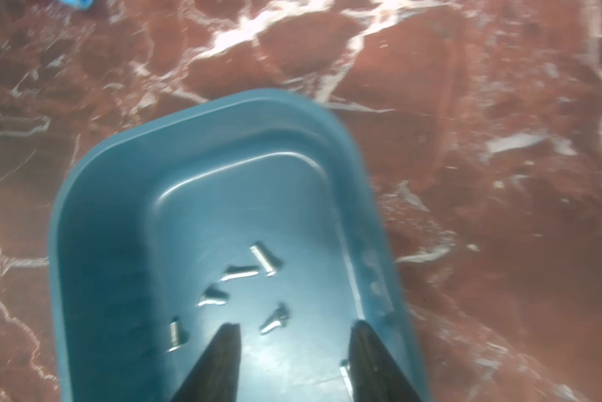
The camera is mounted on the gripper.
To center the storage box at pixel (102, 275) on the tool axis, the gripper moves 0.11 metres to the left and 0.03 metres down.
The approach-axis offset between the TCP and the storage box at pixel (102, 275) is 0.06 metres.
